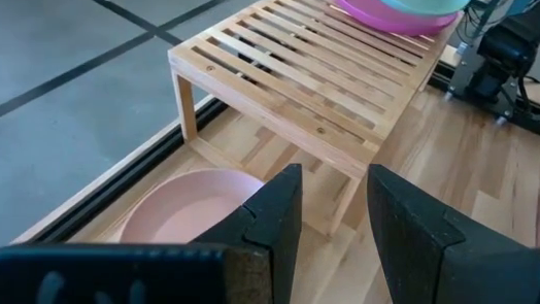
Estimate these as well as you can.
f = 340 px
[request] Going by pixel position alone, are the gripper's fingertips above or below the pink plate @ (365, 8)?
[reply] Below.
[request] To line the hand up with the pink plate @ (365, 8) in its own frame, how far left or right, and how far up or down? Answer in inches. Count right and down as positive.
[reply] (2.7, -1.7)
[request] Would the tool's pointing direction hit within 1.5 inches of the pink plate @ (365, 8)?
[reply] Nope.
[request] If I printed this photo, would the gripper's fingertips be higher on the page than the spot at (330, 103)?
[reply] Nope.
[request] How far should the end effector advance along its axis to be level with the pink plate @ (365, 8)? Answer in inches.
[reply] 16.2
